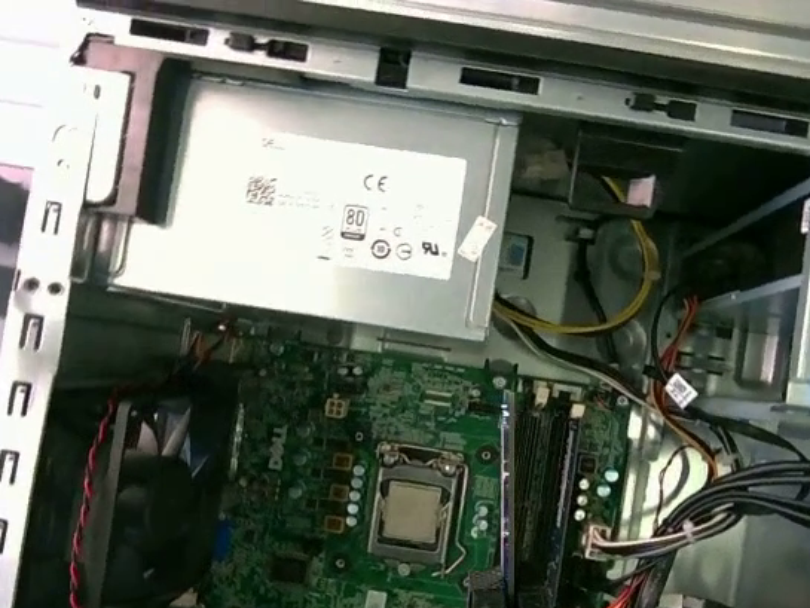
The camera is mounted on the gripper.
Relative to the camera, the white paper label @ (361, 207) sits at a depth of 204 mm.
Physically, the white paper label @ (361, 207) is about 76 mm in length.
The white paper label @ (361, 207) is approximately 42 mm in width.
